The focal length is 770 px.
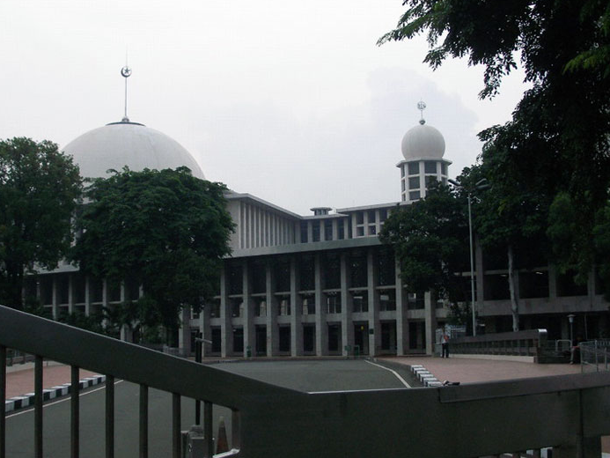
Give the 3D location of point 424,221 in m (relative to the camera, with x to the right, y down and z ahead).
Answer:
(6.58, -0.40, 43.00)

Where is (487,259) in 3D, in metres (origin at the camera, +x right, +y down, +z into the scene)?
(10.76, 1.81, 46.37)

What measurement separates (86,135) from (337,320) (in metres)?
36.6

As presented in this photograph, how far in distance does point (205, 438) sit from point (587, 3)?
4968 millimetres

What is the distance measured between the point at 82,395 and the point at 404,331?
51.3 metres

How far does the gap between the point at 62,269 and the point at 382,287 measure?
26.0 m

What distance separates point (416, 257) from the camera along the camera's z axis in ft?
140

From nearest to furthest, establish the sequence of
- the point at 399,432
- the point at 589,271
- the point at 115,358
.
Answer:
the point at 115,358
the point at 399,432
the point at 589,271

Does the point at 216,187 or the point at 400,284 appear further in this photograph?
the point at 400,284

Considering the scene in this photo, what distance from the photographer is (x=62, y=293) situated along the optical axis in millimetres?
65496

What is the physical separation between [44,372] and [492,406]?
221 cm

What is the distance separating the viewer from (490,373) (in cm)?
2349

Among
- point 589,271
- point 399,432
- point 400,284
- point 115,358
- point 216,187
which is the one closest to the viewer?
point 115,358

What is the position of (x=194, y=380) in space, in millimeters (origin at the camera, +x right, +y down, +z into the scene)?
(-434, 595, 2994)

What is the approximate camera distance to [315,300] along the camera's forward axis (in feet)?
188

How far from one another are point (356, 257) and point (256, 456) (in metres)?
52.8

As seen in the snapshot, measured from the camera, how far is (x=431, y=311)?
52356mm

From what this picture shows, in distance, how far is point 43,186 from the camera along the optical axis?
38821 mm

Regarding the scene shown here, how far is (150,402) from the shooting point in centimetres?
320

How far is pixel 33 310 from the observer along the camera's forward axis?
37.6 meters

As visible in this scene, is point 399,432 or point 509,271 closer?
point 399,432

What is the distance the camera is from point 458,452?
3.67 meters

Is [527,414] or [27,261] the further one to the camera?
[27,261]
